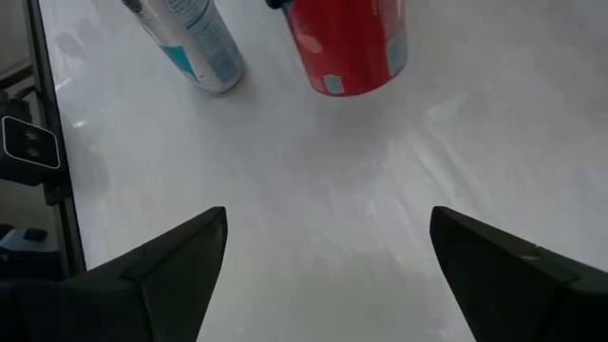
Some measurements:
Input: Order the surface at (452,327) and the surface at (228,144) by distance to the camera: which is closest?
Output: surface at (452,327)
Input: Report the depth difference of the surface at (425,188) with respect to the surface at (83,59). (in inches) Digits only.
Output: -4.3
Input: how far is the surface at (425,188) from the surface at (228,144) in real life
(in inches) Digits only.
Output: 6.4
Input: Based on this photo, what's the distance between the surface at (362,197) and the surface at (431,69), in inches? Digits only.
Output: 4.8
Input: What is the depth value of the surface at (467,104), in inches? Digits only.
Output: 9.3
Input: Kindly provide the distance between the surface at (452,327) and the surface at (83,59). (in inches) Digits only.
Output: 16.7
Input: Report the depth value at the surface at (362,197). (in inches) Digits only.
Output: 9.1
